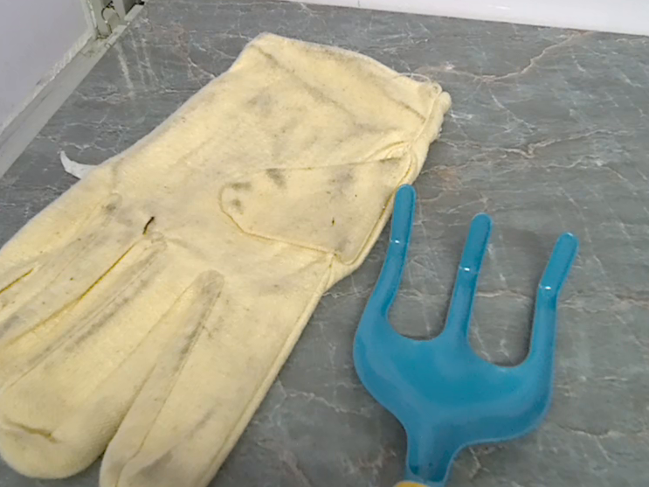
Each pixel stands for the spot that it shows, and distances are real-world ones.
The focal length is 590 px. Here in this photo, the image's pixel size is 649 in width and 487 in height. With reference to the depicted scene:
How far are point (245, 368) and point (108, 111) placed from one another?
0.183 m

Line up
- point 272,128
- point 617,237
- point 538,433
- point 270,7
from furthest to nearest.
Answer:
point 270,7
point 272,128
point 617,237
point 538,433

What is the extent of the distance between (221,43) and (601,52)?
24.0 centimetres

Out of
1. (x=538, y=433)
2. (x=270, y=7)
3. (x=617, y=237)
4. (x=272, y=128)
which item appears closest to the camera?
(x=538, y=433)

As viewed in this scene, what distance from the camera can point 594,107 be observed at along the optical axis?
32.7 centimetres

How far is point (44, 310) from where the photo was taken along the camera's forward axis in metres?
0.223

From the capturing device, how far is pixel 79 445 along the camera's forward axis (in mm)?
198

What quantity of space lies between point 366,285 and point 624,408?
0.102 metres

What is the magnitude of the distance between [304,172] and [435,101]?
0.082 meters

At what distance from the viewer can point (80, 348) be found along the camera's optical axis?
0.216 meters

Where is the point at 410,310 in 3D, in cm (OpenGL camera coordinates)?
(3.4, -2.4, -23.6)

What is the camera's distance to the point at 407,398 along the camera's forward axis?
0.199 metres

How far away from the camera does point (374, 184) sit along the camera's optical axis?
0.865 ft

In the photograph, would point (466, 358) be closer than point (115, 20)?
Yes

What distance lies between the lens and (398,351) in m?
0.214

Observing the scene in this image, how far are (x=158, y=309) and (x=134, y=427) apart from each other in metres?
0.045

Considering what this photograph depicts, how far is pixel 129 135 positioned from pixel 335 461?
19.8cm

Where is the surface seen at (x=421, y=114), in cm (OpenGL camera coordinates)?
(4.9, 6.2, -29.7)

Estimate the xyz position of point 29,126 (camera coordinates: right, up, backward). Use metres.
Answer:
(-0.162, 0.061, -0.319)

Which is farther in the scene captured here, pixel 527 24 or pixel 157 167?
pixel 527 24

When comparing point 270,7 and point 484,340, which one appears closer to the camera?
point 484,340

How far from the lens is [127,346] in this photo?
217mm

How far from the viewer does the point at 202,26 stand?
1.269ft
